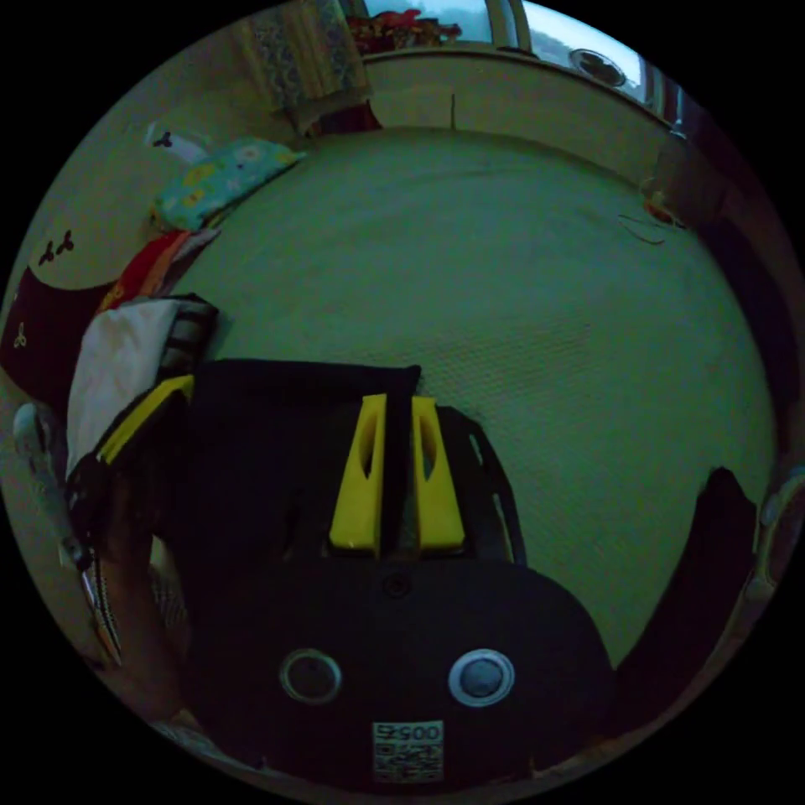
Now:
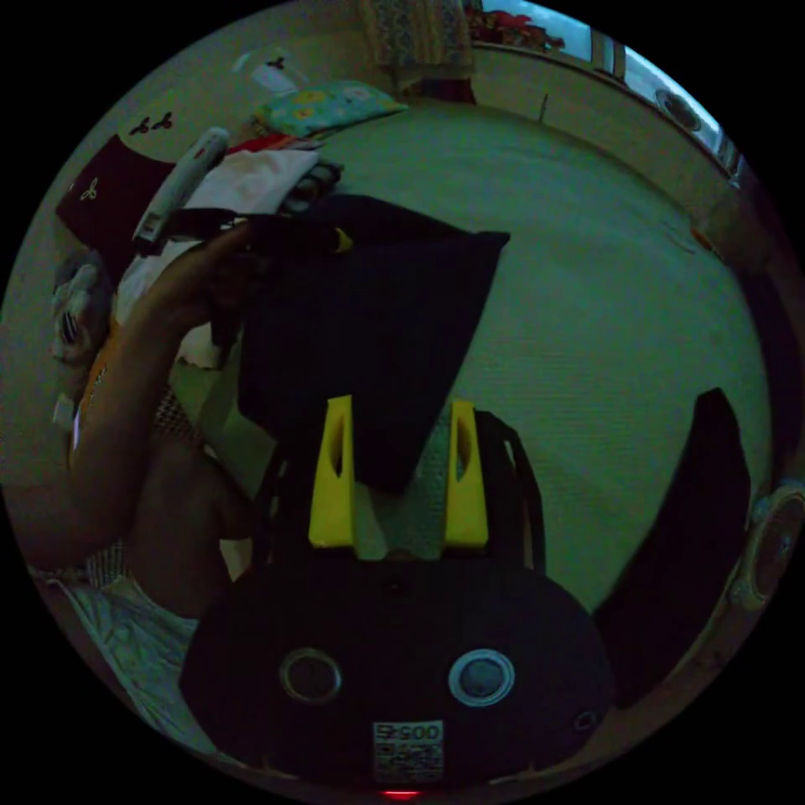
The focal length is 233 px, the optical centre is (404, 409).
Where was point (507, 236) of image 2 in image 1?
[419, 375]
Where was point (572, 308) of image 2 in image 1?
[522, 479]
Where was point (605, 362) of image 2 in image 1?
[569, 541]
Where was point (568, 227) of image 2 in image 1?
[509, 305]
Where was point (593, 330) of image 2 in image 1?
[553, 503]
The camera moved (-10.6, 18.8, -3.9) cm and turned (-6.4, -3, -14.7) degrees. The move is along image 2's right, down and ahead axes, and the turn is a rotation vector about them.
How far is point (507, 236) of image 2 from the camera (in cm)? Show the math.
Same point in image 1: (419, 375)
Lens distortion: too large to triangulate
Depth by eye ≈ 25.2 cm
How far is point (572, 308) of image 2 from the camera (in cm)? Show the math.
Same point in image 1: (522, 479)
Lens distortion: too large to triangulate
Depth by eye ≈ 22.5 cm
